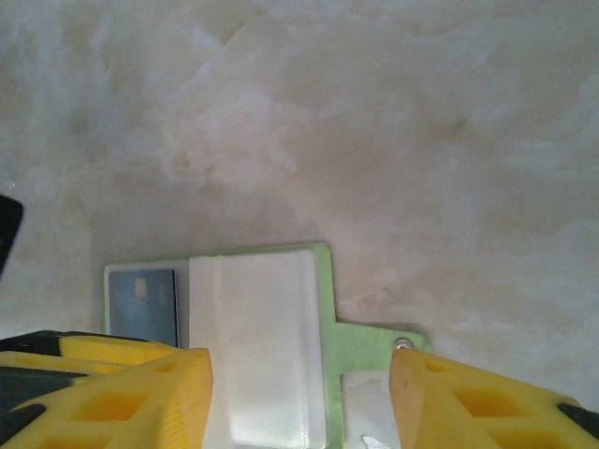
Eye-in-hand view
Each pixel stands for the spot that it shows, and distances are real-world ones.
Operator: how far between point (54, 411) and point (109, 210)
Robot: 8.2 inches.
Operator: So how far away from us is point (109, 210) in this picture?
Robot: 9.7 inches.
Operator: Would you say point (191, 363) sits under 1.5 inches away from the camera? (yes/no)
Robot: No.
